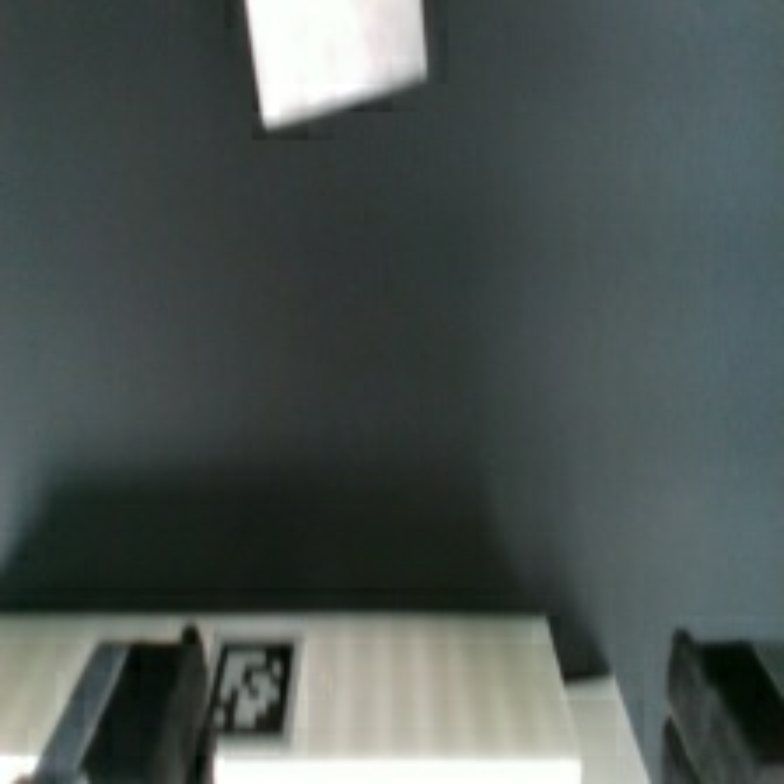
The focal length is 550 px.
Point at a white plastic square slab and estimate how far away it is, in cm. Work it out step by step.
Pixel: (313, 57)
Endpoints: (257, 65), (424, 42)
Size in the image = √((424 − 257)² + (65 − 42)²) = 169 px
Physical size ≈ 3.0 cm
Distance = focal length × physical size / size in the image = 550 × 3.0 / 169 = 9.8 cm
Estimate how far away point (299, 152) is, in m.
0.131
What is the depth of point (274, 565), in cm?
15.4
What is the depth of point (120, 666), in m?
0.076
